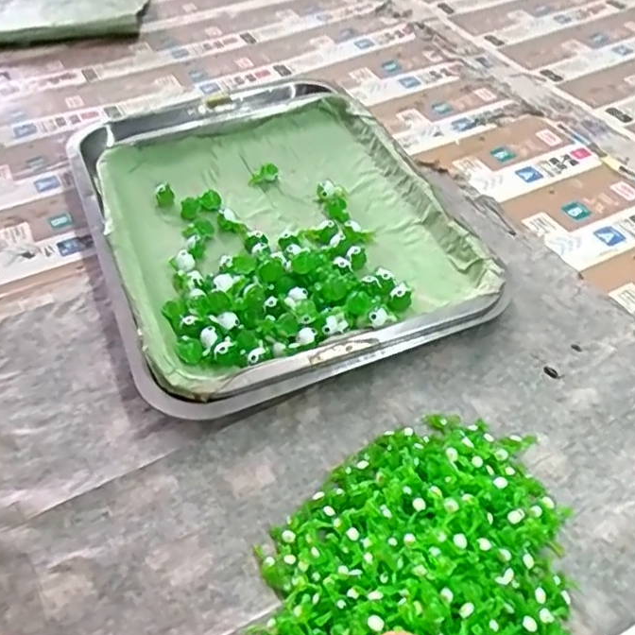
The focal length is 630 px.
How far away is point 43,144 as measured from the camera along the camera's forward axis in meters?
0.603

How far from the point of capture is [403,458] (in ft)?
1.133

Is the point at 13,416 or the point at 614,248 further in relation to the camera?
the point at 614,248

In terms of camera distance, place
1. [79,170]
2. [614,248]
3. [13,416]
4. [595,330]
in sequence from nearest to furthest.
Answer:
[13,416] → [595,330] → [614,248] → [79,170]

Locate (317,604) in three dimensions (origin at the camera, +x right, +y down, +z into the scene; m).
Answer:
(0.000, 0.137, 0.299)

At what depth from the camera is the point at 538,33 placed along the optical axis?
74.1 centimetres

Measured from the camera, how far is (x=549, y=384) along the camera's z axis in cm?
40.1

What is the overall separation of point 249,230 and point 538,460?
271mm

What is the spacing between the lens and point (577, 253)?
485 mm

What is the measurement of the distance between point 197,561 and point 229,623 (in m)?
0.036

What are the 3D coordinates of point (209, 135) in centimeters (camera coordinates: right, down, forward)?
(-9.9, -16.7, 57.9)

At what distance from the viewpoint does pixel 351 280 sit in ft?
1.427

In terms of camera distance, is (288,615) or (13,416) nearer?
(288,615)

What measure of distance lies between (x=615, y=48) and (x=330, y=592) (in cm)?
68.0

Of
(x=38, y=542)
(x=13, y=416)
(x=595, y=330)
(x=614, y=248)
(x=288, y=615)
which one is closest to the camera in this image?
(x=288, y=615)

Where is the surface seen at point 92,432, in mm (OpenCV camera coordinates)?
(-137, 70, 380)

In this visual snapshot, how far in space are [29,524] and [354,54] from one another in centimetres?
58.9

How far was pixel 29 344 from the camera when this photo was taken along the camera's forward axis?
0.426m

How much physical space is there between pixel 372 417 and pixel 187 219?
228 millimetres

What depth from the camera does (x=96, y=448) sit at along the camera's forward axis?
0.371 metres

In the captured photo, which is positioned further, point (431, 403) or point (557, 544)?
point (431, 403)

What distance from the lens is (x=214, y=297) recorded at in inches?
16.31
